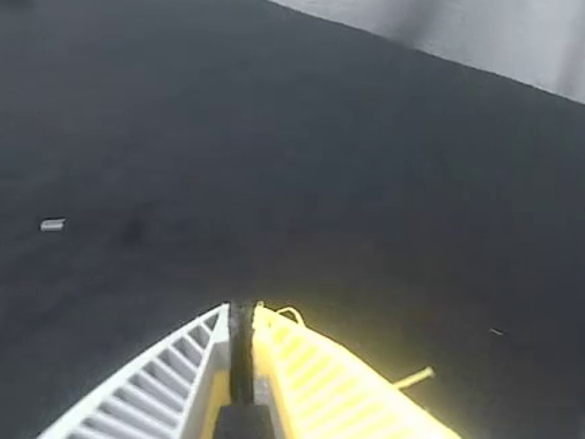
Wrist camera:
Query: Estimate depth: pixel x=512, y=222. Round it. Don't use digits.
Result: Thirty-two centimetres
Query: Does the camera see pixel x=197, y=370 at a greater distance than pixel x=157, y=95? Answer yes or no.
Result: No
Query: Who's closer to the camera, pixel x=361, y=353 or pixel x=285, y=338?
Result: Pixel x=285, y=338
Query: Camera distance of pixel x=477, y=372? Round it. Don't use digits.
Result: Twenty-five centimetres
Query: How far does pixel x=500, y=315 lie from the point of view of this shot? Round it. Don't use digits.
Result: Twenty-seven centimetres
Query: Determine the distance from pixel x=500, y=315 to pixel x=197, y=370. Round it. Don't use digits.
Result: Twenty centimetres
